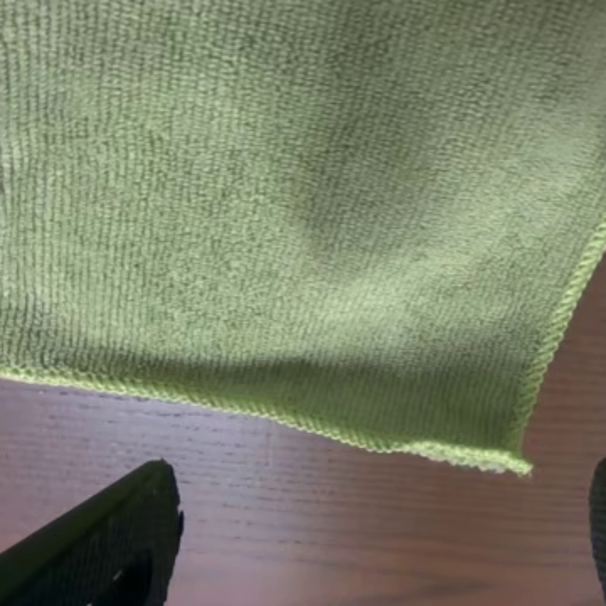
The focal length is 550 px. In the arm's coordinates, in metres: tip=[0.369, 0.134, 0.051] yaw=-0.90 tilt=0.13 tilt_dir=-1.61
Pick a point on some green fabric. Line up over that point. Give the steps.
Green fabric: pixel (256, 207)
Spot straight below the gripper: (357, 322)
Offset right in the image ≈ -0.023 m
Offset up in the image ≈ 0.032 m
Image right, in the arm's axes = (cos(yaw), sin(yaw)) = (cos(-0.90), sin(-0.90)) = (0.622, -0.783)
Image up, in the arm's axes = (-sin(yaw), cos(yaw)) = (0.783, 0.622)
Move = offset right × image right + offset up × image up = -0.023 × (0.622, -0.783) + 0.032 × (0.783, 0.622) = (0.011, 0.038) m
Goal = tip + move = (0.369, 0.134) + (0.011, 0.038) = (0.380, 0.172) m
Length of the move = √(0.011² + 0.038²) = 0.040 m
Lined up to begin with (within 0.02 m)? 0.040 ≥ 0.02, so no
